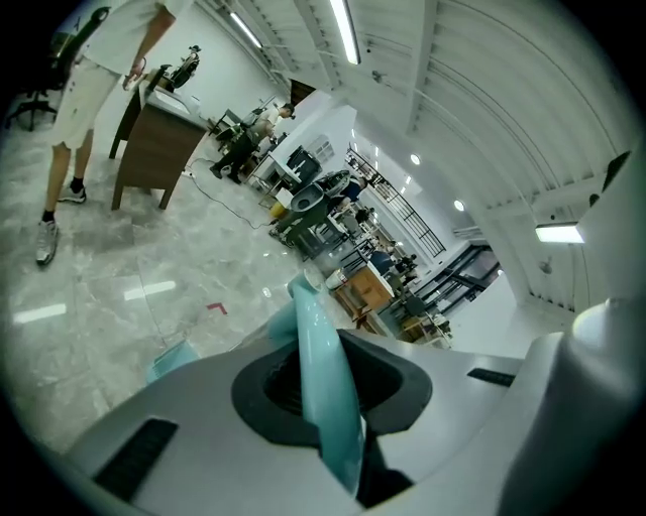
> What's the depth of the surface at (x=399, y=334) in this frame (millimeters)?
3080 millimeters.
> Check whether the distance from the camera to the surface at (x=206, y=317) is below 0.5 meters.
No.
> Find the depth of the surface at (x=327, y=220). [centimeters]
235.1 centimeters.
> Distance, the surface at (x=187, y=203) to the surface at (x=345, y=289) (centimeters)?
247.5 centimeters.
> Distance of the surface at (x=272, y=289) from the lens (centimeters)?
140.3 centimeters.
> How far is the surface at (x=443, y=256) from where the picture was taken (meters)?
4.876 meters.
